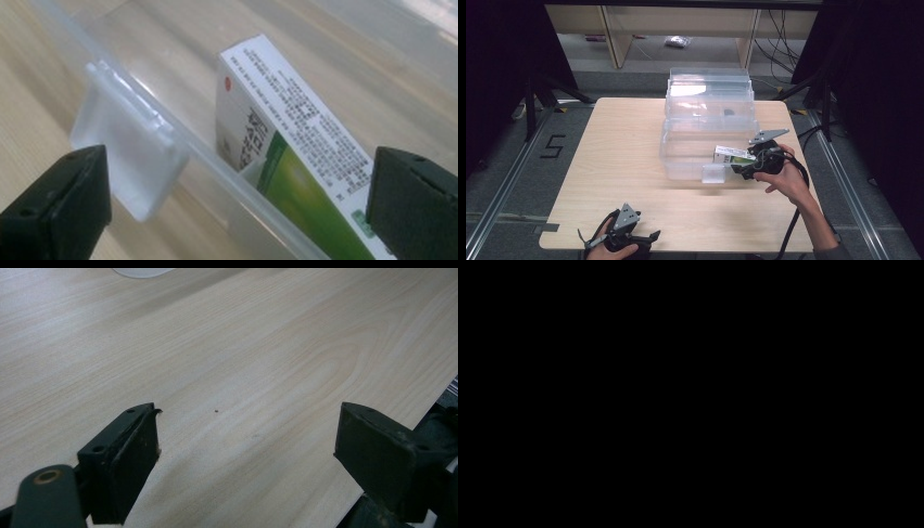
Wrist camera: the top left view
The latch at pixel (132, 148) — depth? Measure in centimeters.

The latch at pixel (132, 148) sits about 17.8 centimeters away.

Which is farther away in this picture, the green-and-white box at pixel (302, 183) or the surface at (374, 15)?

The surface at (374, 15) sits farther back.

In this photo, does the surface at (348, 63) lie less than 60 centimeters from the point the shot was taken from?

Yes

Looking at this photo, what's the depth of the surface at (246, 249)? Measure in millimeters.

230 millimeters or so.

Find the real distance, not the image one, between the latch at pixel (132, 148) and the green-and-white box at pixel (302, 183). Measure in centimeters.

About 8.4 centimeters apart.

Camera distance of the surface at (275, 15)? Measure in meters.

It's 0.331 meters away.

